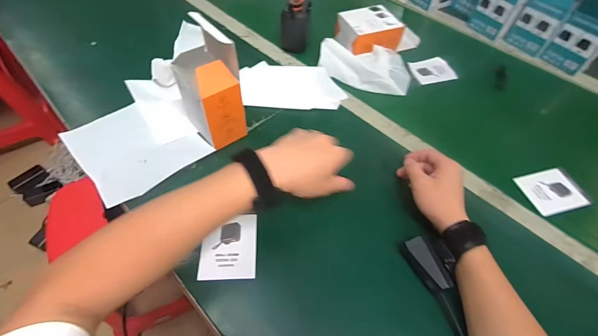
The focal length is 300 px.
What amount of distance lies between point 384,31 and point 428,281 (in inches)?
20.81

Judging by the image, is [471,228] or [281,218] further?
[281,218]

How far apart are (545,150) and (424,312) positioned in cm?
69.2

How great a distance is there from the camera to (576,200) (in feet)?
1.61

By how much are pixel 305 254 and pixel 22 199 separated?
4.679 feet

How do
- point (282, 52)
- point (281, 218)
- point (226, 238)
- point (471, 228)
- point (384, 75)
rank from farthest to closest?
1. point (282, 52)
2. point (384, 75)
3. point (281, 218)
4. point (226, 238)
5. point (471, 228)

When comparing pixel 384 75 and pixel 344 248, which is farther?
pixel 384 75

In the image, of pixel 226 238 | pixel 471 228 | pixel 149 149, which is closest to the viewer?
pixel 471 228

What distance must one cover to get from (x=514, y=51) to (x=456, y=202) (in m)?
0.61

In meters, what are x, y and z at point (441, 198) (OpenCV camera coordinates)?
(0.187, 0.040, 0.399)

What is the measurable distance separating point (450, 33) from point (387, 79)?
1.412 ft

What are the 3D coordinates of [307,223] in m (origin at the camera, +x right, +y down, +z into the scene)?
(0.013, 0.081, 0.446)

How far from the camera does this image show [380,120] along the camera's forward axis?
1.878ft

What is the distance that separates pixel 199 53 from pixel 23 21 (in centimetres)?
54.3

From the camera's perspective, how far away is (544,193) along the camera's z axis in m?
0.49

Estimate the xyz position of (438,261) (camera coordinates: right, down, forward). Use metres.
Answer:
(0.171, 0.115, 0.374)

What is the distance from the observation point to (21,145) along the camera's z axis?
1418 mm

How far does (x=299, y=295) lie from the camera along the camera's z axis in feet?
1.40

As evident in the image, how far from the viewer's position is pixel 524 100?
788mm

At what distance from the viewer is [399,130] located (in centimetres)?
55.8

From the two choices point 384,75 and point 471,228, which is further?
point 384,75

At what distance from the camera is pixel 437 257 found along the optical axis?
37.7cm

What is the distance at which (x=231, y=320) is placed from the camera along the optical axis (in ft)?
1.36
